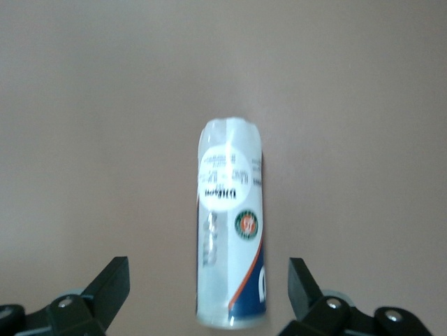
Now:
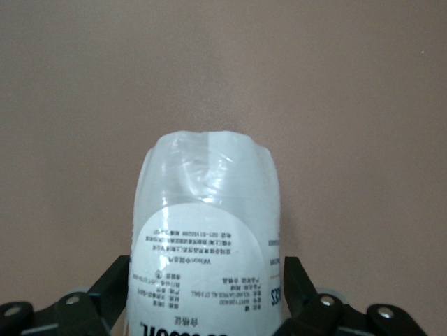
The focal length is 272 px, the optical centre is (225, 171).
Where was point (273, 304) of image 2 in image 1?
[254, 183]
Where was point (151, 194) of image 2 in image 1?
[205, 144]
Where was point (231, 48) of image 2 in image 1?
[241, 74]
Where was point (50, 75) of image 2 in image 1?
[150, 98]
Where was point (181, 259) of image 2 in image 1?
[217, 165]
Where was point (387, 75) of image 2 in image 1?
[328, 81]
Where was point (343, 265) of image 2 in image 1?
[301, 182]
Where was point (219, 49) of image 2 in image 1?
[235, 75]
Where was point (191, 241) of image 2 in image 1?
[220, 159]
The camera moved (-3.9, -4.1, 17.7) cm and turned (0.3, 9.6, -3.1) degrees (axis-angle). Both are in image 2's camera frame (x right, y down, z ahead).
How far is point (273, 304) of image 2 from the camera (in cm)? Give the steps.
Same point in image 1: (254, 183)
Lens distortion: small
Corrected for the turn = (254, 183) rotated by (-0.3, -9.6, 3.1) degrees = (208, 185)
Shift in y = 185 − 304 = -119 px
Pixels from centre = 185 − 171 = 14 px
Depth = (focal length × move down − pixels from centre × move ahead) ÷ shift = (272 × (-4.1) − 14 × 17.7) ÷ (-119) = (-1115.2 − 247.8) ÷ (-119) = -1363 ÷ (-119) = 11.5 cm
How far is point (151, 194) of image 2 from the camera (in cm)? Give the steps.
Same point in image 1: (205, 144)
Lens distortion: small
Corrected for the turn = (205, 144) rotated by (-0.3, -9.6, 3.1) degrees = (160, 142)
Shift in y = 142 − 194 = -52 px
Pixels from centre = 142 − 171 = -29 px
Depth = (focal length × move down − pixels from centre × move ahead) ÷ shift = (272 × (-4.1) − (-29) × 17.7) ÷ (-52) = (-1115.2 − (-513.3)) ÷ (-52) = -601.9 ÷ (-52) = 11.6 cm
